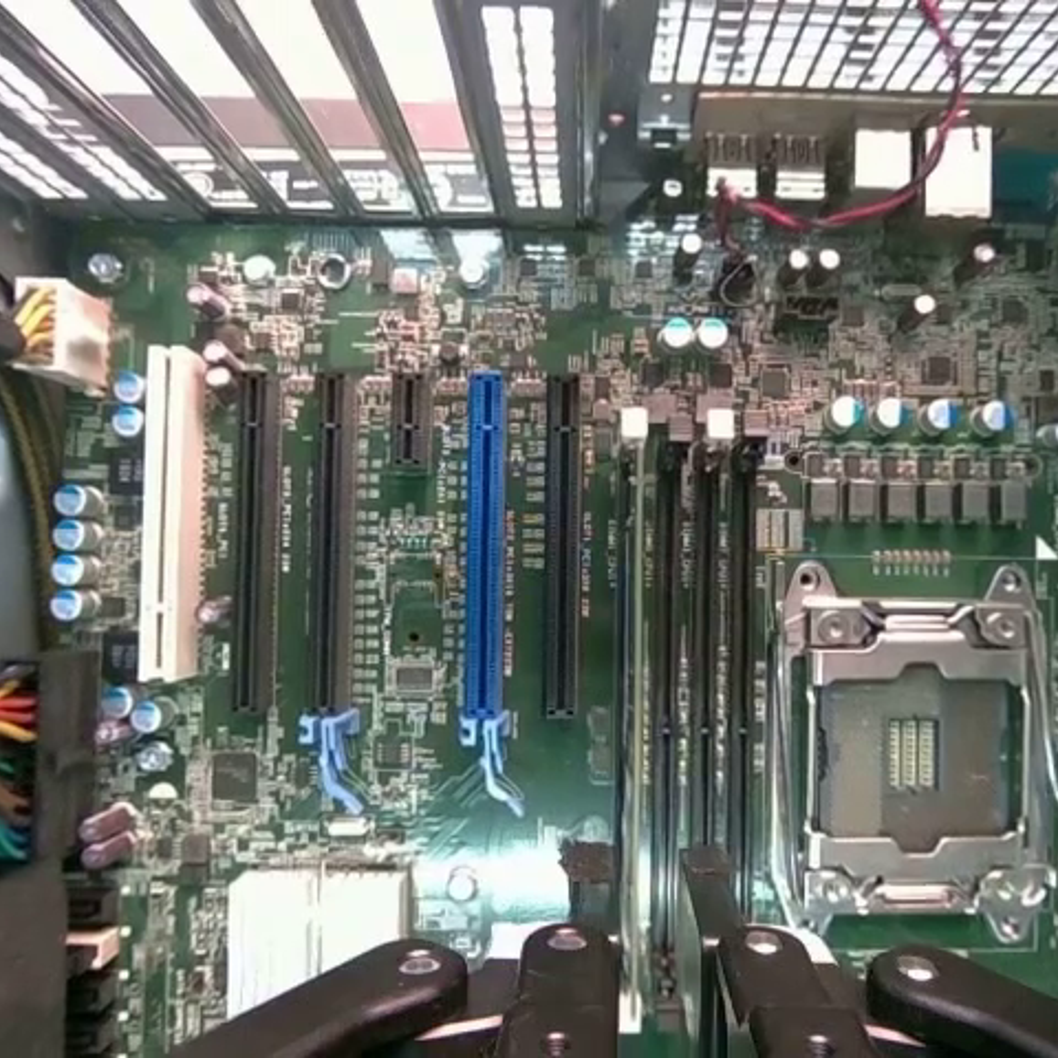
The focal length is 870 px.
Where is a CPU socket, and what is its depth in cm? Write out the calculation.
Position in the image: (909, 759)
Edge pixels: (915, 911), (922, 600)
Span in the image = √((922 − 915)² + (911 − 600)²) = 311 px
Real span ≈ 8.4 cm
Distance from the camera = focal length × real span ÷ span in the image = 870 × 8.4 ÷ 311 = 23.5 cm
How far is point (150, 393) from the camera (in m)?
0.222
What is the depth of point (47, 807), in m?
0.211
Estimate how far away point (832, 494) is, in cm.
23.5
